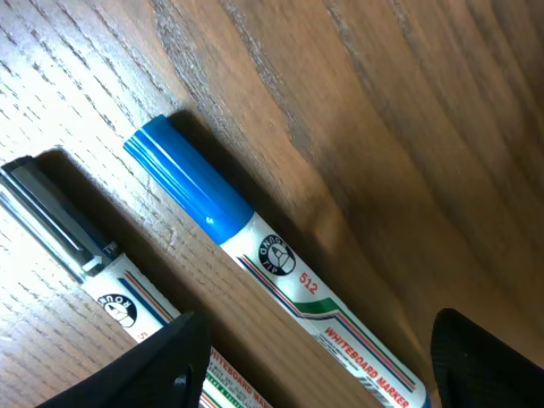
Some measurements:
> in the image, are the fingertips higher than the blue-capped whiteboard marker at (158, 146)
No.
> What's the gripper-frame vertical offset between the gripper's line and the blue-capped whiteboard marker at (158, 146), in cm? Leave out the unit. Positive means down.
-4.4
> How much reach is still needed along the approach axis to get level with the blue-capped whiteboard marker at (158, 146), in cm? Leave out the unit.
2.4
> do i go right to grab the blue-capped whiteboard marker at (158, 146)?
No.
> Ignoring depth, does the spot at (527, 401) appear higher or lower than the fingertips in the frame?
Lower.
